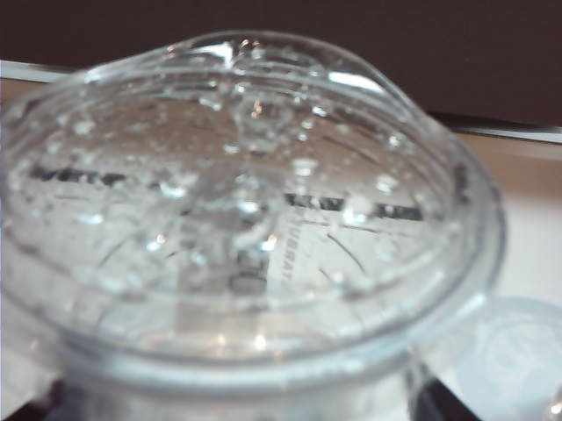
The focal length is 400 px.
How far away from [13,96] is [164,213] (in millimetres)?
204

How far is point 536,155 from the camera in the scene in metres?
0.367

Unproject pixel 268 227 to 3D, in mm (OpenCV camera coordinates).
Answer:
(-13, 10, 251)

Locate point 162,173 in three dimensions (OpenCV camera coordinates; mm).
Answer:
(-88, -27, 280)

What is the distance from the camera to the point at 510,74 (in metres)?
0.340

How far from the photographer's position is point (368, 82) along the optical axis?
35.0 centimetres

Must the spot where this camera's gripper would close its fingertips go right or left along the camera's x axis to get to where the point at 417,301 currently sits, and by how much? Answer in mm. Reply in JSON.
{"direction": "right", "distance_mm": 79}

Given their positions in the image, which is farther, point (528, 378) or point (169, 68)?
point (169, 68)

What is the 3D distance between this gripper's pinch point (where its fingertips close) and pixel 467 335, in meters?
0.146

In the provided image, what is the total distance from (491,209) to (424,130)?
99 millimetres

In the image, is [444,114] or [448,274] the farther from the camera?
[444,114]

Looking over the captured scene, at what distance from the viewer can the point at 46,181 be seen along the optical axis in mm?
257

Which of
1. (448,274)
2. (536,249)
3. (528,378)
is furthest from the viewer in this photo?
(536,249)

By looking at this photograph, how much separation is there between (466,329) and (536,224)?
4.94 inches

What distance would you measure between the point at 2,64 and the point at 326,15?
28.2 cm

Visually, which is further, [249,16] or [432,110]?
[432,110]

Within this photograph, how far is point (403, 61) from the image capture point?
335 millimetres

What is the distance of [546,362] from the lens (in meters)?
0.191

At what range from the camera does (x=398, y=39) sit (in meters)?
0.323

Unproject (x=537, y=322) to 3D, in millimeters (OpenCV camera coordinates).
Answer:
(132, 58, 211)

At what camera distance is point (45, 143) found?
0.941 ft

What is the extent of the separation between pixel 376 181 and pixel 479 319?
0.125 meters

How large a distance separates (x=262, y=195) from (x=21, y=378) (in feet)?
0.541

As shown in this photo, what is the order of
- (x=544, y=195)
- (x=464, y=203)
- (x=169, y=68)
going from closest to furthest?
1. (x=464, y=203)
2. (x=544, y=195)
3. (x=169, y=68)

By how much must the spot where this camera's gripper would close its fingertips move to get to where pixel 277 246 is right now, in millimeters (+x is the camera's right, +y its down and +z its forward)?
(2, -17, 144)

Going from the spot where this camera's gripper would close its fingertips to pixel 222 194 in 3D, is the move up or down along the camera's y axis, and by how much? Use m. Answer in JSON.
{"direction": "up", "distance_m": 0.050}

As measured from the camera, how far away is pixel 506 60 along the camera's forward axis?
1.089 feet
